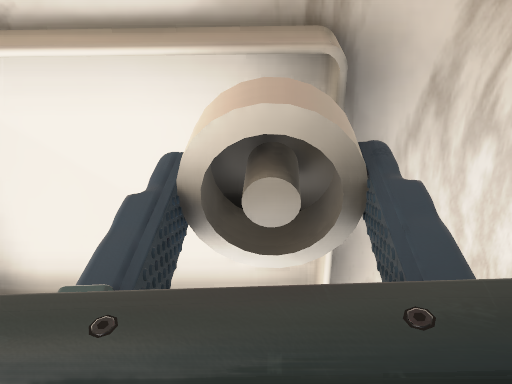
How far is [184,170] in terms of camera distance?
0.136m

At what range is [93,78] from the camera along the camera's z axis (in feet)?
0.763

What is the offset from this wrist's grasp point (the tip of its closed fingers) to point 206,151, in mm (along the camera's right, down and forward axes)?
(-21, -4, -33)

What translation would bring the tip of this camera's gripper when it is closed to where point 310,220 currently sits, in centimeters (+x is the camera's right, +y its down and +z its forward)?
(1.3, 1.8, -0.6)

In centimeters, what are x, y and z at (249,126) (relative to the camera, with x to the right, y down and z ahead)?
(-0.2, -1.9, 12.6)

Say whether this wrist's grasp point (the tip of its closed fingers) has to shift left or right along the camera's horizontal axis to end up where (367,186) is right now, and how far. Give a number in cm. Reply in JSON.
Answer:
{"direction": "right", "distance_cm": 2.7}

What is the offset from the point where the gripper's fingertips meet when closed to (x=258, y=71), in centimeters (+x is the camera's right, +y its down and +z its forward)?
(-0.5, -5.3, 6.3)

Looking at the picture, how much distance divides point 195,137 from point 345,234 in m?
0.058

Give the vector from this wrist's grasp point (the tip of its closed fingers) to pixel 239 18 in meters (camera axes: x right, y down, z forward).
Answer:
(-0.014, -0.077, 0.053)

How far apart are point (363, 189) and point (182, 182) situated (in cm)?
5.6

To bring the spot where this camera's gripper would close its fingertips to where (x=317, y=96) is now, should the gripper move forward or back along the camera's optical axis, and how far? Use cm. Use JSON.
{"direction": "back", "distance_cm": 2.4}

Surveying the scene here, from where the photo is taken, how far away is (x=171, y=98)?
23.6cm

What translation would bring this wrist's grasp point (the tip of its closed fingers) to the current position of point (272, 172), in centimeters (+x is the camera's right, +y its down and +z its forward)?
(-0.2, 0.2, -3.0)

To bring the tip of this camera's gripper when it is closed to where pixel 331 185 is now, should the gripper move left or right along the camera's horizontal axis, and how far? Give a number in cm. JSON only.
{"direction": "right", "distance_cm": 2.0}

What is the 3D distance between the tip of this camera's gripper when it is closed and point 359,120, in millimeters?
97

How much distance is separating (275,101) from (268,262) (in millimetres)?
56

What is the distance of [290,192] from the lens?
0.133 m

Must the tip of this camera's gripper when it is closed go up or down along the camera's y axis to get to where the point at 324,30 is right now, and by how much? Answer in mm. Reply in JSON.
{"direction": "up", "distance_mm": 66}

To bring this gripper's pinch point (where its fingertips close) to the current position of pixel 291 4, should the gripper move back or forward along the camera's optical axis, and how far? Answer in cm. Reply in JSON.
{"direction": "forward", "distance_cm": 4.9}

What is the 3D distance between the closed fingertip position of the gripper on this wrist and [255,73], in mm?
83
